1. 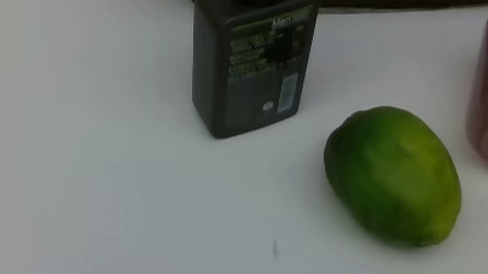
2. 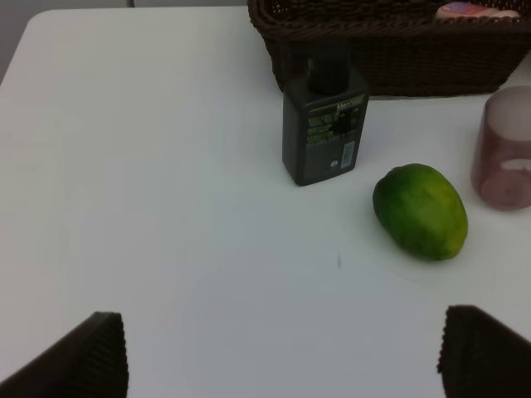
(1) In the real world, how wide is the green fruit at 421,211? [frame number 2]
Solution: 0.051 m
